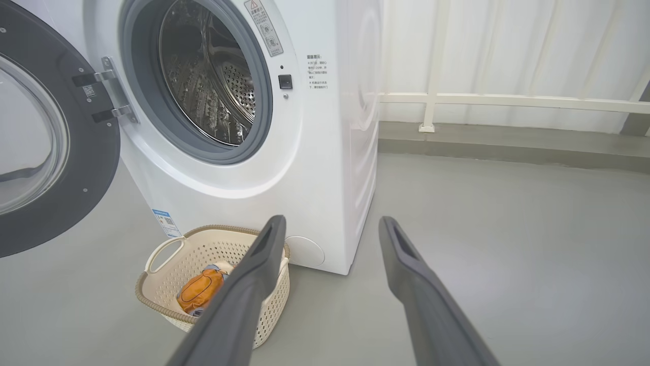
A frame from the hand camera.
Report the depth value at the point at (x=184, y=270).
The distance from the camera to the point at (x=184, y=270) is 0.616 meters.
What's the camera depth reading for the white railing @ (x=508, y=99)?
Along the camera's viewing axis, the white railing @ (x=508, y=99) is 1.075 meters out.
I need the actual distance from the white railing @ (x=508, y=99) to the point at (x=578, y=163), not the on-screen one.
The direct distance between the white railing @ (x=508, y=99) and the point at (x=578, y=163) works out to 0.387 meters.
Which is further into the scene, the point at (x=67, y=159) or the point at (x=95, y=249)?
Given the point at (x=67, y=159) and the point at (x=95, y=249), the farther one from the lens is the point at (x=95, y=249).
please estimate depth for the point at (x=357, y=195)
In camera coordinates, the point at (x=357, y=195) has a depth of 0.624 meters.
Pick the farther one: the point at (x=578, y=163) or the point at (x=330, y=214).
Of the point at (x=578, y=163) and the point at (x=330, y=214), the more distant from the viewpoint is the point at (x=578, y=163).
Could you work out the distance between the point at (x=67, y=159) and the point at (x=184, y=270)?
The distance separating the point at (x=67, y=159) and the point at (x=184, y=270) is roughly 0.332 meters.
